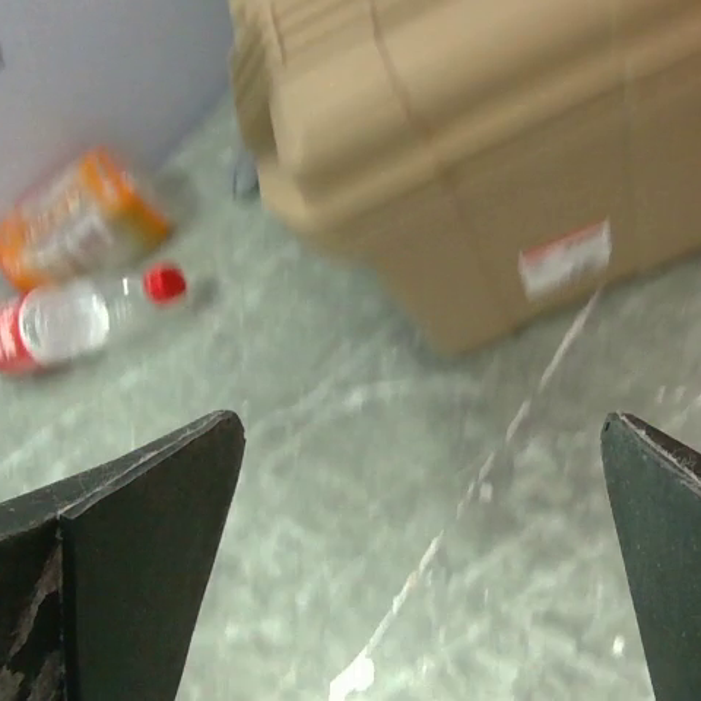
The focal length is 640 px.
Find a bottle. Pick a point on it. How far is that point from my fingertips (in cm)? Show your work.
Where the fingertips would meet: at (422, 427), depth ≈ 14.9 cm
Bottle: at (54, 324), depth ≈ 54.8 cm
Ahead = object depth − fingertip depth = 54.8 − 14.9 = 39.9 cm
Right of the fingertips ≈ -33.6 cm
Down from the fingertips ≈ -3.8 cm
Distance = √(ahead² + right² + down²) = √(39.9² + (-33.6)² + (-3.8)²) = 52.3 cm
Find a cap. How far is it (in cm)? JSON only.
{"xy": [162, 278], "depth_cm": 52.0}
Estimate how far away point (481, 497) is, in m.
0.39
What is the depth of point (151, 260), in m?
0.61
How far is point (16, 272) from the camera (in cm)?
56.0
